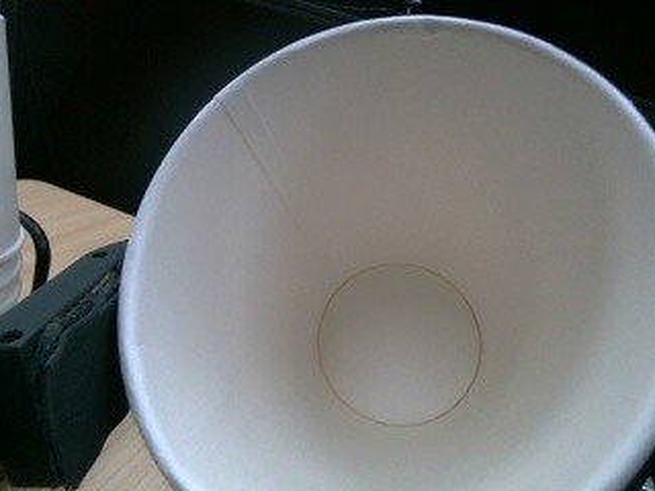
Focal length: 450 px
How far away from the viewer does the spot at pixel (140, 332) sit?
[A] 227 millimeters [B] 122 millimeters [C] 65 millimeters
=> C
Depth-wise, how much farther is the spot at pixel (156, 54) than the spot at pixel (5, 252)?
[A] 857 millimeters [B] 1421 millimeters
=> A
What distance separates the spot at pixel (187, 316) from the camera?
[A] 76 millimeters [B] 139 millimeters
=> A
what is distance of the spot at pixel (365, 203) to the camera
[A] 52 millimeters [B] 96 millimeters
=> B
How far away does the spot at pixel (121, 311) sit from the point where this was shot?
[A] 66 millimeters [B] 42 millimeters
=> A
For this image, determine the depth of the spot at pixel (263, 195).
[A] 27 millimeters [B] 85 millimeters [C] 48 millimeters [D] 151 millimeters
=> B
Compute the norm of the vector from the spot at pixel (365, 203) to the spot at pixel (263, 195).
[A] 23 millimeters [B] 35 millimeters
=> A
Find the distance between the spot at pixel (121, 311) and the spot at pixel (5, 252).
[A] 65 millimeters [B] 39 millimeters [C] 107 millimeters [D] 177 millimeters
=> D
